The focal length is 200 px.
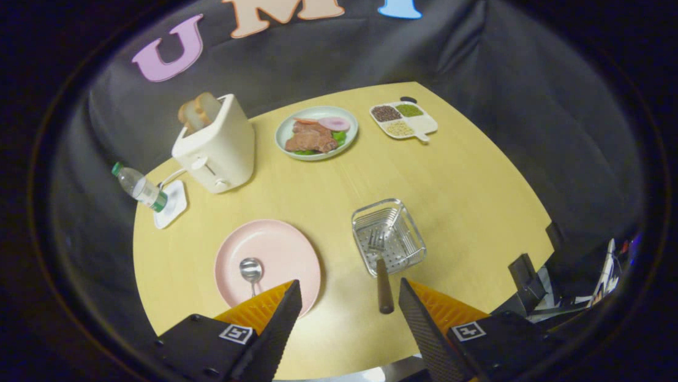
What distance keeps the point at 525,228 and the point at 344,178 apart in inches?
17.65

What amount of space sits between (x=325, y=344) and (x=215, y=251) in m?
0.297

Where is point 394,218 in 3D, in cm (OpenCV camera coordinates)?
(8.8, 5.0, 30.8)

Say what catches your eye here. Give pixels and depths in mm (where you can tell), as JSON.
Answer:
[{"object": "fork", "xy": [381, 271], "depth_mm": 211}, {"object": "cream toaster", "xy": [218, 146], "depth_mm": 308}, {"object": "pink plate", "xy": [283, 247], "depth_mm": 333}, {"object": "wire cutlery holder", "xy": [408, 225]}, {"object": "metal spoon", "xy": [252, 270], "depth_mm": 304}, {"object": "water bottle", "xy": [138, 187]}]

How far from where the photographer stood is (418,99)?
597mm

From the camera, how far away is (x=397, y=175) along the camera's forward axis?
41.6 cm

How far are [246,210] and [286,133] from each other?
0.804 feet

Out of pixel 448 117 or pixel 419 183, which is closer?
pixel 419 183

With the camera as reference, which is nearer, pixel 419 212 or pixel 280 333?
pixel 280 333

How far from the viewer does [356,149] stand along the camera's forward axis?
0.467m

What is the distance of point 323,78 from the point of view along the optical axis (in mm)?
598

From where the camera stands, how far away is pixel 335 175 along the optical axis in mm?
427

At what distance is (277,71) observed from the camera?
524 millimetres

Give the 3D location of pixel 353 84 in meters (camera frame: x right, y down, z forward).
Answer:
(0.043, -0.454, 0.647)

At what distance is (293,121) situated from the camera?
514 millimetres

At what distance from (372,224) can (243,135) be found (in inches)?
14.37

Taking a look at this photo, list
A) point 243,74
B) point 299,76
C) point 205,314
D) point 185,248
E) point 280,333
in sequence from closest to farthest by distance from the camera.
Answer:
point 280,333 → point 205,314 → point 185,248 → point 243,74 → point 299,76

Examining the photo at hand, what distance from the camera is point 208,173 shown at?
0.342 metres
